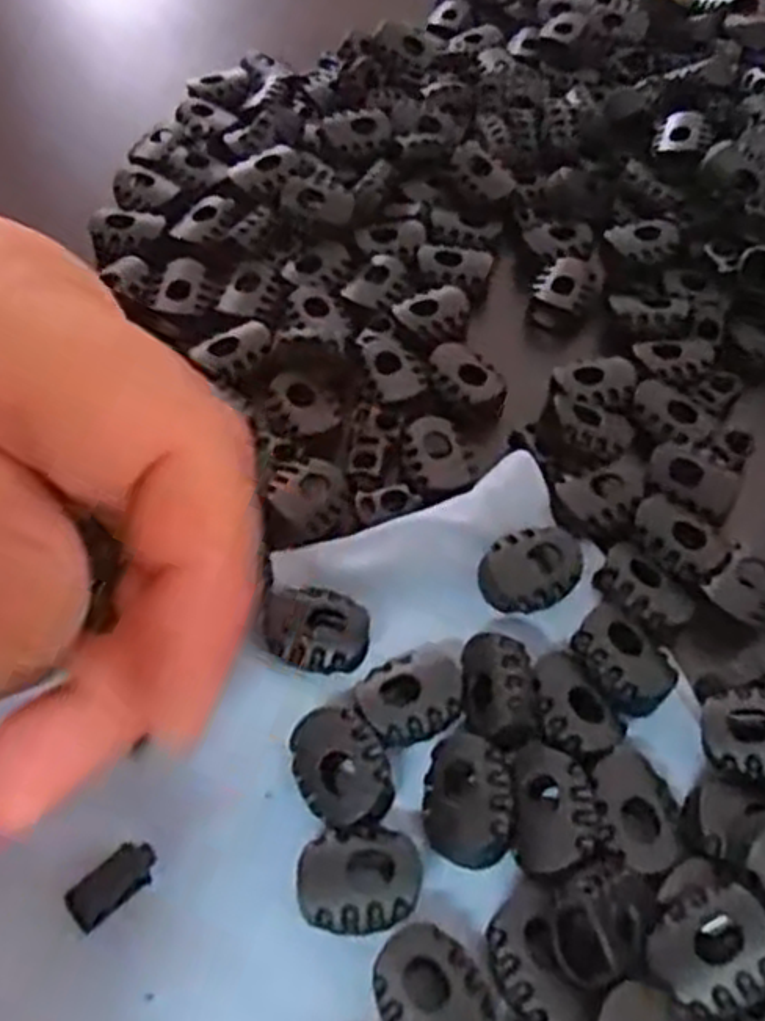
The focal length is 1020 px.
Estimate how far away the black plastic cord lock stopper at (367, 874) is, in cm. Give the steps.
Edge pixels: (295, 879), (422, 879)
Physical size ≈ 2.2 cm
Apparent size = 422 − 295 = 127 px
Distance = focal length × physical size ÷ apparent size = 1020 × 2.2 ÷ 127 = 17.7 cm
